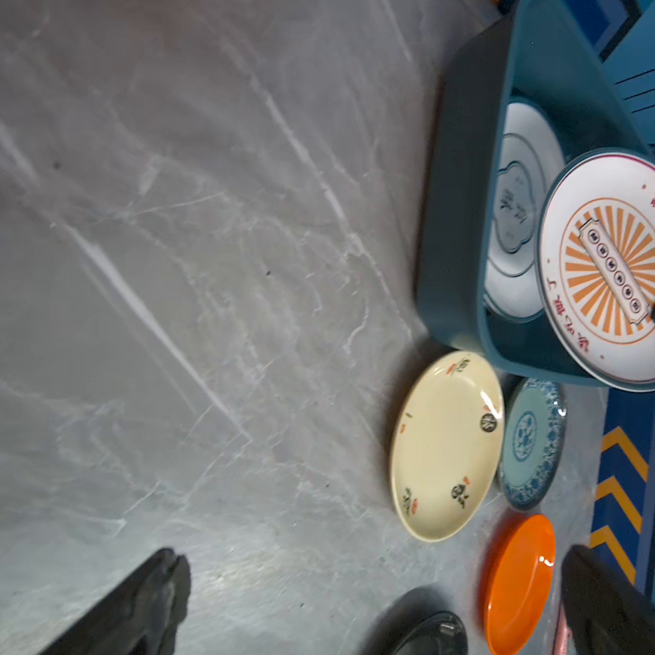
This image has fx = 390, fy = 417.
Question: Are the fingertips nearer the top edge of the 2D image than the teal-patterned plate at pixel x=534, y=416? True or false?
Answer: false

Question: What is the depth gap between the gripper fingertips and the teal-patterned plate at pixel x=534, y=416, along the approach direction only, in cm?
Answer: 31.7 cm

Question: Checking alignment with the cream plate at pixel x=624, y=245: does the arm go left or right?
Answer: right

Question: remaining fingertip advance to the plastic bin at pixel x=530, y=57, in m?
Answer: 0.318 m

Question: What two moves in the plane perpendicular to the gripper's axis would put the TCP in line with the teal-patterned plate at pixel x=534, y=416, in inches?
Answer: 7.7 in right, 7.5 in down

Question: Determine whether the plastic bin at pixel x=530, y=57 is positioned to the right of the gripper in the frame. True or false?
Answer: true

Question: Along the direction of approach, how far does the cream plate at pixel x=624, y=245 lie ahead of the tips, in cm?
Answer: 27.2 cm

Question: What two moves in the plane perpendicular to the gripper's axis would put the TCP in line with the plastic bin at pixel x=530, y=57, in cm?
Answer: 13.1 cm right, 14.0 cm up

